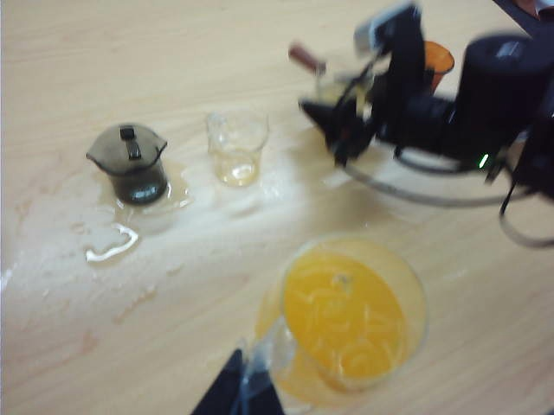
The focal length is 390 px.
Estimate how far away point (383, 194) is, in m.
0.437
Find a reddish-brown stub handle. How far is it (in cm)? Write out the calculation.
Position in the image: (299, 54)
Edge pixels: (289, 47), (325, 70)
Span in pixels = sqrt((325 - 289)**2 + (70 - 47)**2) = 43 px
Real span ~ 4.7 cm
Depth = focal length * real span / span in pixels = 390 * 4.7 / 43 = 42.6 cm
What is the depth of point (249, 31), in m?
0.548
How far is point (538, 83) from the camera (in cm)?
26.7
